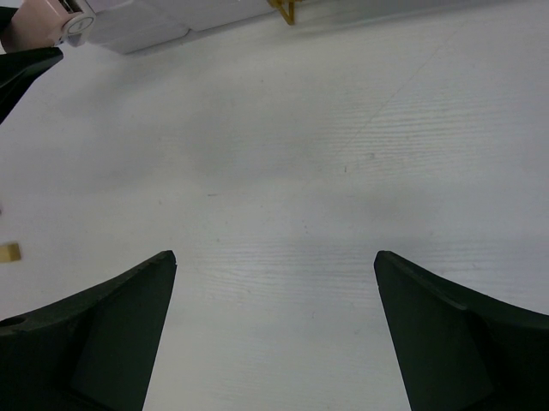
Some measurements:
Which image half, left or right, should the arm drop a lid in so it shares a side with the small tan block @ column 10, row 252? Answer in JSON.
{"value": "left"}

Would shoving the small tan block @ column 10, row 252 rightward bring it closer to the middle of the picture? Answer in JSON.
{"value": "yes"}

If the image centre were the origin and the x-axis pointed right, would the white compartmented organizer @ column 130, row 26's x value be negative or positive? Answer in JSON.
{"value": "negative"}

